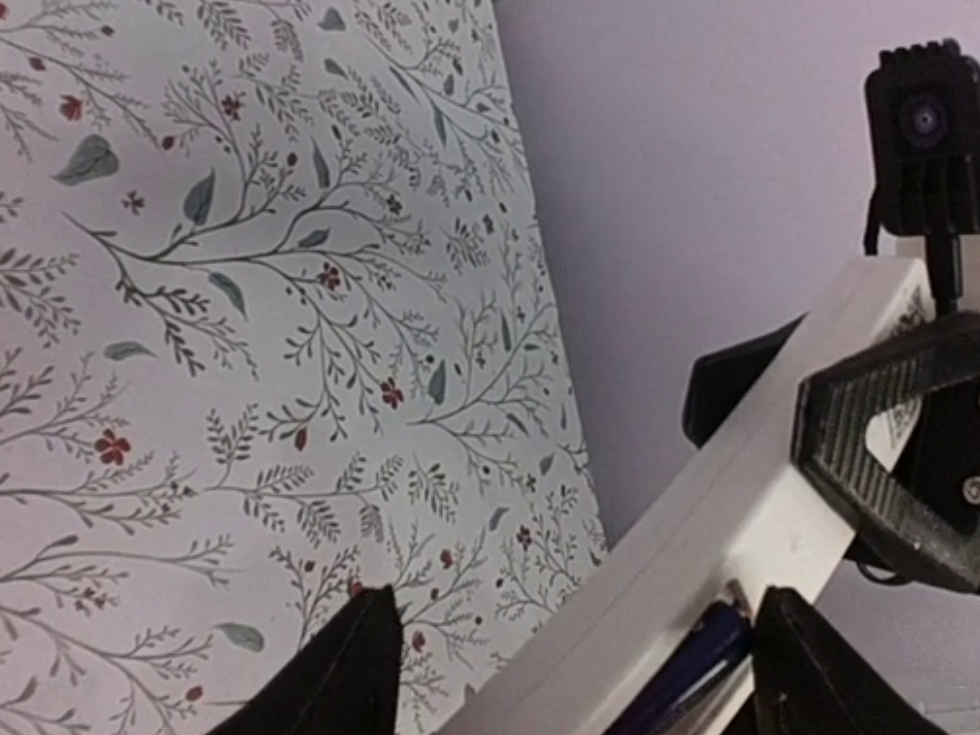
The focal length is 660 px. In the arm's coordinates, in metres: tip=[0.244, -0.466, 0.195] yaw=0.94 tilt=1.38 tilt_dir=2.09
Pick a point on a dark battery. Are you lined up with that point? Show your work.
Dark battery: at (682, 683)
Going straight down, the gripper lands at: (577, 628)
Offset right in the image ≈ 0.004 m
Offset up in the image ≈ -0.011 m
Image right, in the arm's axes = (cos(yaw), sin(yaw)) = (cos(0.94), sin(0.94)) = (0.590, 0.808)
Image up, in the arm's axes = (-sin(yaw), cos(yaw)) = (-0.808, 0.590)
Move = offset right × image right + offset up × image up = 0.004 × (0.590, 0.808) + (-0.011) × (-0.808, 0.590) = (0.011, -0.003) m
New position = tip + move = (0.244, -0.466) + (0.011, -0.003) = (0.255, -0.469) m
Length of the move = √(0.011² + (-0.003)²) = 0.011 m
Lined up (within 0.02 m)? 0.011 < 0.02, so yes
